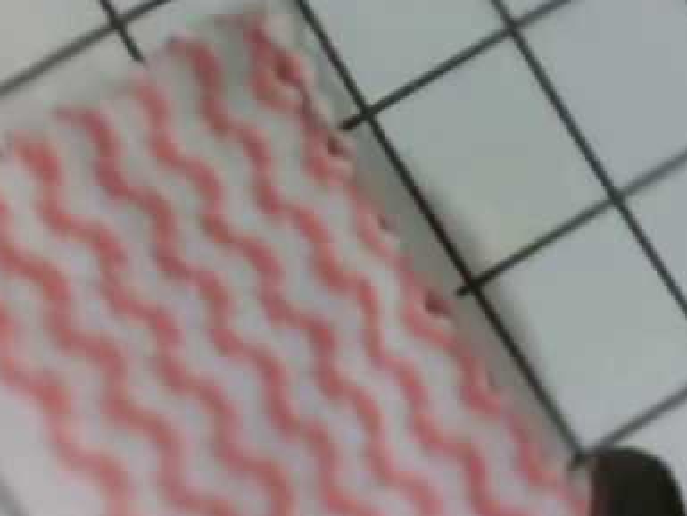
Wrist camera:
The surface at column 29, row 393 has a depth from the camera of 248 mm.
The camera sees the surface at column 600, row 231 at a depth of 250 mm.
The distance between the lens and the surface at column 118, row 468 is 245 mm.
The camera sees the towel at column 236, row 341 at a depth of 245 mm.
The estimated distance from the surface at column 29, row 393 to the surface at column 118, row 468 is 26 mm.
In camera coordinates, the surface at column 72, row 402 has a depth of 246 mm.
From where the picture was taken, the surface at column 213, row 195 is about 249 mm away.
